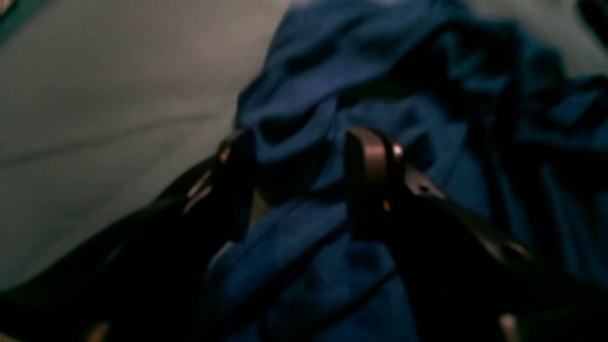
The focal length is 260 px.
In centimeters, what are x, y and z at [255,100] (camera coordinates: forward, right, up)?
(17.0, -3.6, 4.8)

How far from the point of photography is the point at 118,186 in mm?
144

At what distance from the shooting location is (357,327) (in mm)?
138

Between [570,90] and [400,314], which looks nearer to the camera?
[400,314]

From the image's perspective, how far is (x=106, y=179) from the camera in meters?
0.144

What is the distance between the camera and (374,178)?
8.2cm

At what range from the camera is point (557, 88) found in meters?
0.193

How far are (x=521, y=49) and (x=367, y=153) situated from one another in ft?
0.668

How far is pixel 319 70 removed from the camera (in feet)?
0.619

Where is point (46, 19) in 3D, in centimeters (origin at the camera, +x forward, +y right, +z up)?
(17.1, -17.8, 10.5)

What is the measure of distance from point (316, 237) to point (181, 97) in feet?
0.412

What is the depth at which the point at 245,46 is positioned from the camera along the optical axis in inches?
7.47

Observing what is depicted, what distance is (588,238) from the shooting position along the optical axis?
17.0cm

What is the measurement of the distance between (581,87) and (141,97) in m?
0.323

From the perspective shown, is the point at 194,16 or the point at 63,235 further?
the point at 194,16

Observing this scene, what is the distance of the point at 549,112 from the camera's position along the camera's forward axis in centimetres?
19.0

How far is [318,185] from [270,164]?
0.032m

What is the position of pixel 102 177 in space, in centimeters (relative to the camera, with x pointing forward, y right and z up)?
(14.4, -11.7, -0.2)

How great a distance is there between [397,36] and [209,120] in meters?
0.152

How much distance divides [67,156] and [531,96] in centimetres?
31.1

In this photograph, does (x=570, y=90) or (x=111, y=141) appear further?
(x=570, y=90)
